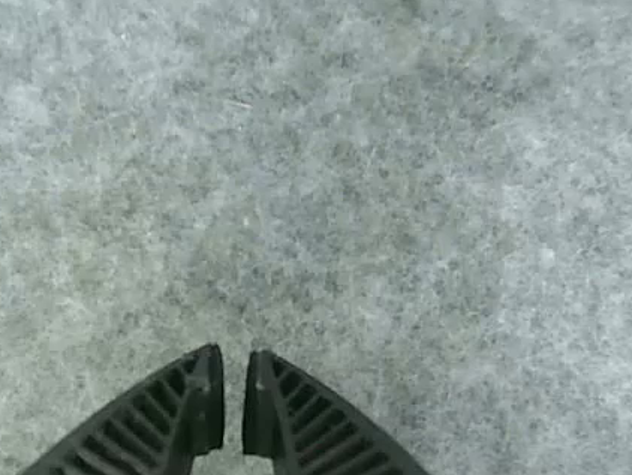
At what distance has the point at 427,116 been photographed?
14.4cm

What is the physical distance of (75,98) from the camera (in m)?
0.134

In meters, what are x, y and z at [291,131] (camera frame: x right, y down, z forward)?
(-0.005, -0.022, 0.140)

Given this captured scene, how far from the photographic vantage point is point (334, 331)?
0.136 metres

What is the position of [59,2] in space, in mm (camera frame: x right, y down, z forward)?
(-52, -48, 136)

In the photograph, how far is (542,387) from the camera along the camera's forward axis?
0.141 metres

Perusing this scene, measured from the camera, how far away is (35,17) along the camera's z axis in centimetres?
13.5

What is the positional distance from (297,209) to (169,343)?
0.037 meters

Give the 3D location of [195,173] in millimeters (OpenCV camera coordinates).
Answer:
(-24, -13, 136)

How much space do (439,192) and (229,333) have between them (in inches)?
2.03

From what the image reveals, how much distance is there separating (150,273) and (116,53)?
1.79 inches

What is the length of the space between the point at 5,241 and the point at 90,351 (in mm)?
27

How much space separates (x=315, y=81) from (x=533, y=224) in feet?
0.176

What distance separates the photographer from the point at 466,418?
0.453 feet

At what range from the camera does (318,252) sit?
0.452ft

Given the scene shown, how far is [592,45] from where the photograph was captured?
5.93 inches

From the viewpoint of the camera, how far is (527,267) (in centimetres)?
14.3

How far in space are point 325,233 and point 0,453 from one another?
0.077 metres
